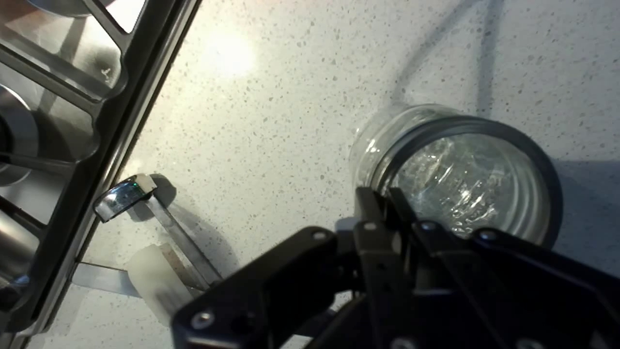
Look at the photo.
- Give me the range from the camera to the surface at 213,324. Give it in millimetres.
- Roughly 83 millimetres.
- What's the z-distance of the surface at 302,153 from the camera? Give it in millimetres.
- The surface at 302,153 sits about 341 millimetres away.
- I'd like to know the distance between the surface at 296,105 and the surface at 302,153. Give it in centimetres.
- 4.5 centimetres or so.
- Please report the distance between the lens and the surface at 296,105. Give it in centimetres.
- It's about 33.1 centimetres away.
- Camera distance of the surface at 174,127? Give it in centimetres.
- It's about 34.5 centimetres away.
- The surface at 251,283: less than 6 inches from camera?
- yes
